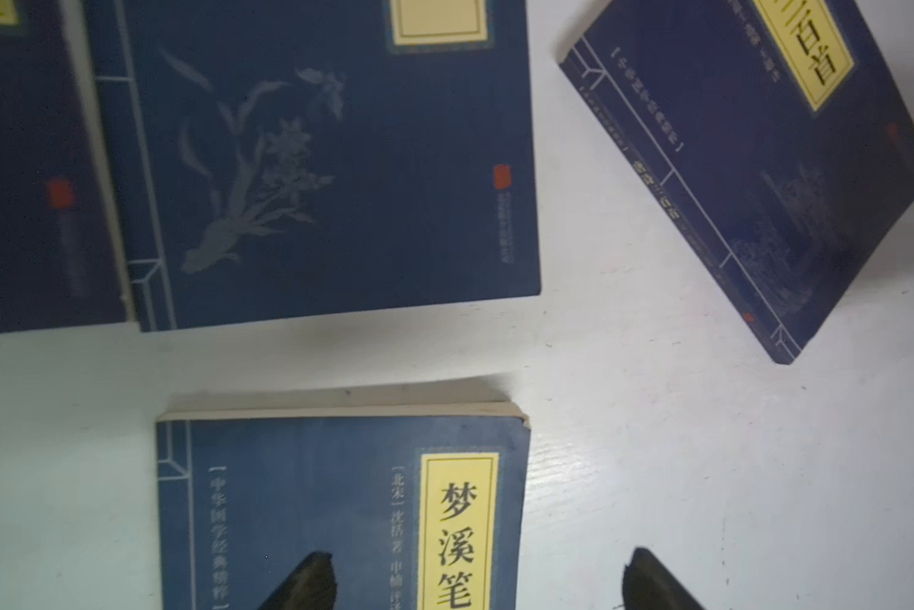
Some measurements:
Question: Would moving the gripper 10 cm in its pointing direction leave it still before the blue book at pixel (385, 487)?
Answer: No

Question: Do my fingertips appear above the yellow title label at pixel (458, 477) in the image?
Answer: No

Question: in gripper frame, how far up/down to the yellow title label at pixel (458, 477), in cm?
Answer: 3.3 cm down

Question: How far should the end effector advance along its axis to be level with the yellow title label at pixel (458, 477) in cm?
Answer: 6.2 cm

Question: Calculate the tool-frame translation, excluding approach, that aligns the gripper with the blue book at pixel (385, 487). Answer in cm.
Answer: 3.9 cm left / 3.2 cm down

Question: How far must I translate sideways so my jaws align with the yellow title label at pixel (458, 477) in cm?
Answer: 1.0 cm left

